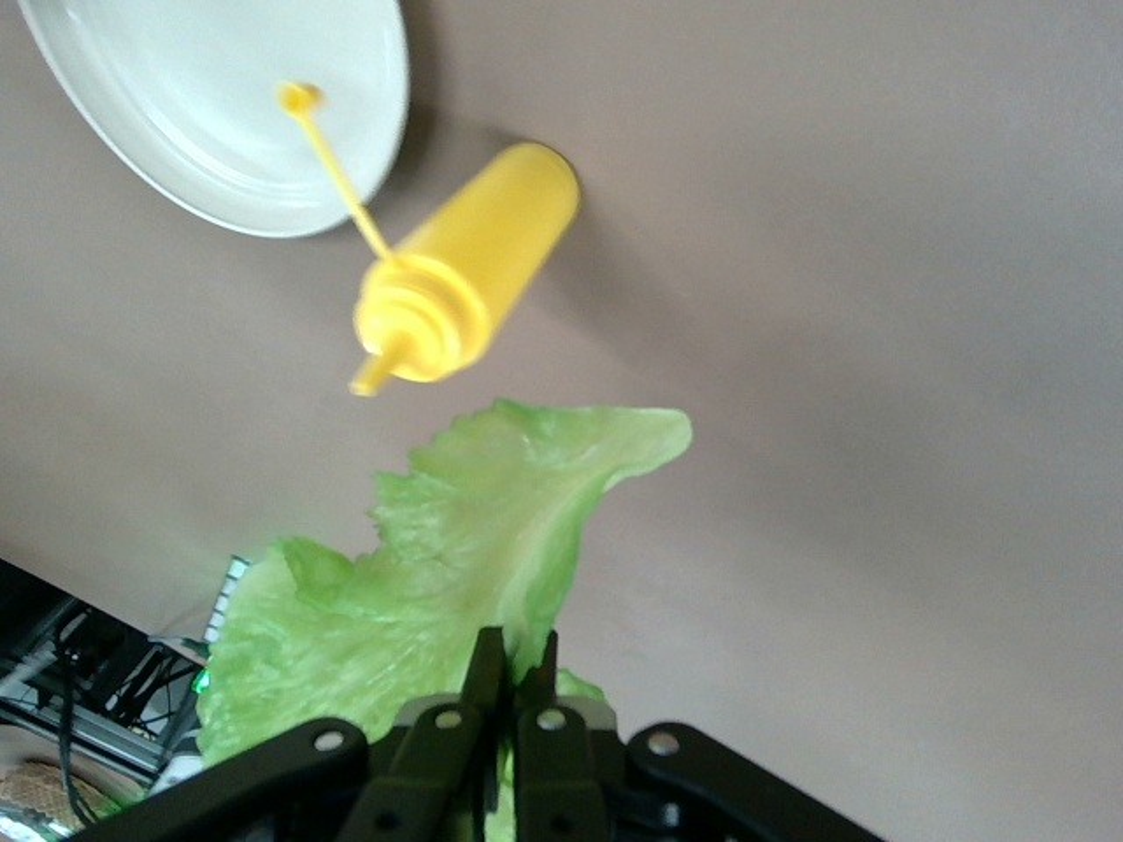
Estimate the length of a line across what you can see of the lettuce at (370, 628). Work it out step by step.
Physical span ≈ 15.9 cm
Edges: (200, 744), (684, 416)
Span in the image = sqrt((684 - 200)^2 + (744 - 416)^2) = 585 px
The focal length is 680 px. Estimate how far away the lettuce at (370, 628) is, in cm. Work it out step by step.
Depth = focal length * physical span / span in the image = 680 * 15.9 / 585 = 18.5 cm
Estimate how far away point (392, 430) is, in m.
0.468
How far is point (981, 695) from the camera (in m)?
0.468
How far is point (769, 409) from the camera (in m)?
0.375
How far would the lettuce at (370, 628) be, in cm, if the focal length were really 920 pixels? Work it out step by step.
Depth = focal length * physical span / span in the image = 920 * 15.9 / 585 = 25.0 cm
